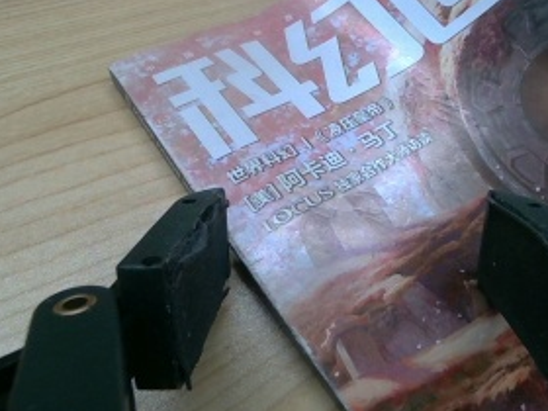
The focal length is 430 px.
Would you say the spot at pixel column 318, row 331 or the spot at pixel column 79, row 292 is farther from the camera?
The spot at pixel column 318, row 331
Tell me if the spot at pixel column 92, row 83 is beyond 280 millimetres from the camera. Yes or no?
No
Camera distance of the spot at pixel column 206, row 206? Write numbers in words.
Eighty-six millimetres
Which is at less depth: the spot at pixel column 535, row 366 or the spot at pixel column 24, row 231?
The spot at pixel column 535, row 366
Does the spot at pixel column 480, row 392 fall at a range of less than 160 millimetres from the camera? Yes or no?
Yes
